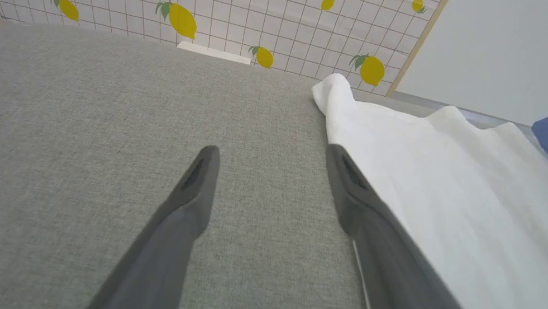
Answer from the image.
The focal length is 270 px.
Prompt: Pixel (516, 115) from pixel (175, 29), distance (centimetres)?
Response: Approx. 137.4 cm

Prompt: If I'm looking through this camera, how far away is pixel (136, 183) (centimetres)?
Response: Approx. 16.8 cm

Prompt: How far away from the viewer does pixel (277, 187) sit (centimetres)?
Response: Approx. 19.1 cm

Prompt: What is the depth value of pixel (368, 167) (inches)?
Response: Approx. 8.9 in

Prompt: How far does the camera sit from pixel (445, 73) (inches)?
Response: Approx. 40.0 in

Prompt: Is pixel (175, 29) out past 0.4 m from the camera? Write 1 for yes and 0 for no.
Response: 1

